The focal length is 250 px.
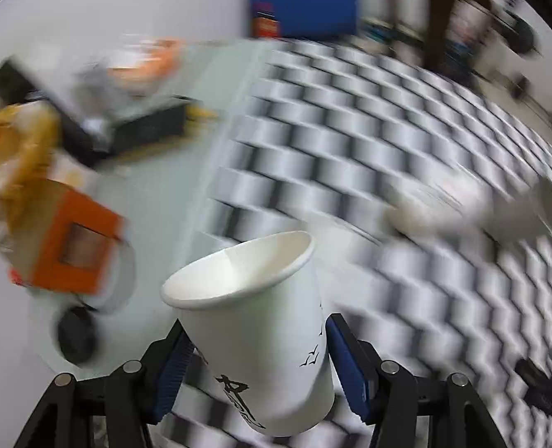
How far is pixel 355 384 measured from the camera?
0.072 meters

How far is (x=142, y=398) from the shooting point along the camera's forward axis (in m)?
0.057

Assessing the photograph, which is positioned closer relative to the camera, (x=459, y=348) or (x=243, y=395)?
(x=243, y=395)

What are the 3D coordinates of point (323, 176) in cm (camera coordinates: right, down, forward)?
(5.6, -5.7, 29.4)

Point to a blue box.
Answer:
[303, 7]

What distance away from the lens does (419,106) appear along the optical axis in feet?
1.070

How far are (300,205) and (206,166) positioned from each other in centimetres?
13.1

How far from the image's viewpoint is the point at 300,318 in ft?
0.269

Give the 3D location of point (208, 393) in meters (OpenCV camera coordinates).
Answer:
(-0.071, 0.181, 0.222)

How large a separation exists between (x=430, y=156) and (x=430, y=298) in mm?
188

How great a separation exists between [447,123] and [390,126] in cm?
11.4

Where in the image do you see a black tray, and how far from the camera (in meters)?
(126, 122), 0.346 meters

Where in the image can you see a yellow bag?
[6, 155]

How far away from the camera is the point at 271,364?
0.079 m

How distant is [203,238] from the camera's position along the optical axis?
0.918ft

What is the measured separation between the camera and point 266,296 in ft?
0.241

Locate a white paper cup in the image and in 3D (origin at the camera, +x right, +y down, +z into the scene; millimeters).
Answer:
(258, 324), at (-5, 31, 74)

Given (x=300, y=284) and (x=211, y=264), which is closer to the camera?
(x=300, y=284)

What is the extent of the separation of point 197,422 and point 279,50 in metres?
0.582

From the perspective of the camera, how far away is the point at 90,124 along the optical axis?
32.1 centimetres

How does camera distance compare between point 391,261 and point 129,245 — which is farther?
point 129,245

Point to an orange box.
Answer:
[72, 246]
